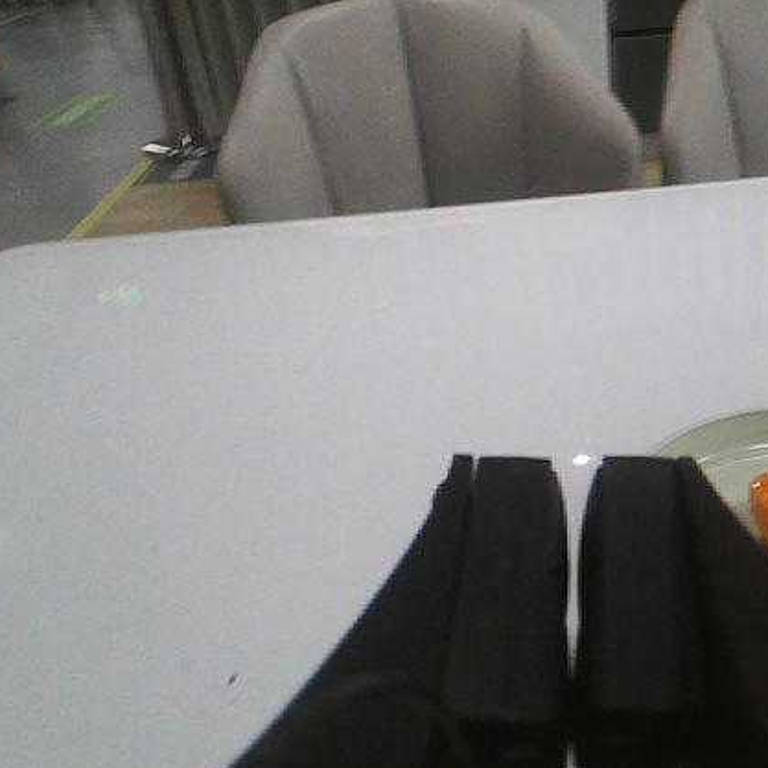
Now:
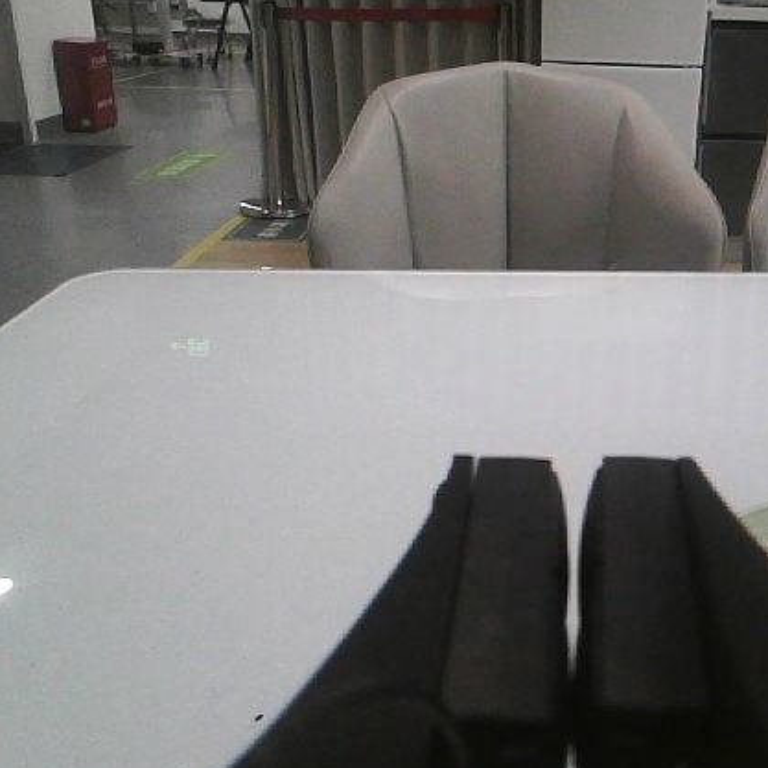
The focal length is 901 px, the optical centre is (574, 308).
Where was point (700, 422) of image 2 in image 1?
[630, 349]
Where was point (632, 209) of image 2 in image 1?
[546, 130]
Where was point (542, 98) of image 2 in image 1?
[439, 25]
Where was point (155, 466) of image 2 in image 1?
[94, 457]
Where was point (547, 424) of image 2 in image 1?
[483, 368]
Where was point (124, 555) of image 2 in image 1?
[77, 552]
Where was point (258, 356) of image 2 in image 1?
[183, 329]
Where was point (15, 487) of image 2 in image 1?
out of view
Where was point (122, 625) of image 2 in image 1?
[86, 622]
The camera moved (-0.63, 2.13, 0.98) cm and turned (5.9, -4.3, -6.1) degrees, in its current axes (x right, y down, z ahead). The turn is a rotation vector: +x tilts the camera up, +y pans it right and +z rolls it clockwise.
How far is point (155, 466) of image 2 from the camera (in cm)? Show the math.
In image 1: (94, 457)
Lens distortion: small
Without the rotation = (94, 457) rotated by (-5.9, 4.3, 6.1) degrees = (152, 499)
Parallax in y = 499 − 466 = 33 px
Pixels from centre = 499 − 308 = 191 px
Depth = (focal length × move down − pixels from centre × move ahead) ÷ parallax = (901 × 2.13 − 191 × 0.98) ÷ 33 = (1919.13 − 187.18) ÷ 33 = 1731.95 ÷ 33 = 52.5 cm
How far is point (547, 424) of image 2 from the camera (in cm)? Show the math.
In image 1: (483, 368)
Lens distortion: small
Without the rotation = (483, 368) rotated by (-5.9, 4.3, 6.1) degrees = (539, 455)
Parallax in y = 455 − 424 = 31 px
Pixels from centre = 455 − 308 = 147 px
Depth = (focal length × move down − pixels from centre × move ahead) ÷ parallax = (901 × 2.13 − 147 × 0.98) ÷ 31 = (1919.13 − 144.06) ÷ 31 = 1775.07 ÷ 31 = 57.3 cm
